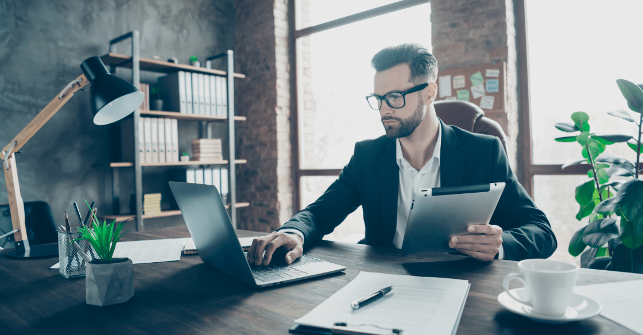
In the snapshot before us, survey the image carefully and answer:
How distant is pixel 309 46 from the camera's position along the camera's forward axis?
405 centimetres

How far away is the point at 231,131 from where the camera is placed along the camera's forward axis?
11.8 ft

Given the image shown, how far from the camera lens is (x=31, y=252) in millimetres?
1233

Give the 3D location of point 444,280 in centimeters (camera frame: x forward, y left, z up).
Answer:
(83, -25, -23)

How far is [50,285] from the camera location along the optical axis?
907mm

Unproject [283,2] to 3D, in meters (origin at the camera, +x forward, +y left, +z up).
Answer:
(4.04, 0.37, 1.61)

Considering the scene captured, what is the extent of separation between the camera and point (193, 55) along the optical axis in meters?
3.82

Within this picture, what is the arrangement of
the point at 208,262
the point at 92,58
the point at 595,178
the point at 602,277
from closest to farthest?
the point at 602,277, the point at 208,262, the point at 92,58, the point at 595,178

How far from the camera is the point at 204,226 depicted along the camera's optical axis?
3.09ft

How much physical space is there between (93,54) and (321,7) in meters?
2.02

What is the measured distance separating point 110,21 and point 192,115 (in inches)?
39.1

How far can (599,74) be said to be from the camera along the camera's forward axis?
8.50ft

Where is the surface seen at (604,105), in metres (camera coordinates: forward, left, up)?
(2.56, -1.75, 0.39)

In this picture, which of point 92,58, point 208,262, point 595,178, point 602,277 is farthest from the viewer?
point 595,178

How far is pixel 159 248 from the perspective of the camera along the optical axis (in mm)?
1263

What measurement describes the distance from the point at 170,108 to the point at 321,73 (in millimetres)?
1428

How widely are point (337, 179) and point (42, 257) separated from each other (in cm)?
101

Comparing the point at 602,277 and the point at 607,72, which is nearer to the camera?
the point at 602,277

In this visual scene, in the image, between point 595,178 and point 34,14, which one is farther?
point 34,14

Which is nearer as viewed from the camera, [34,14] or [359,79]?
[34,14]

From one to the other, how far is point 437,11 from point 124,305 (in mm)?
2898

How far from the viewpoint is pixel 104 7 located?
327 centimetres

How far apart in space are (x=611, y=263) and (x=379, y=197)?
1143 mm
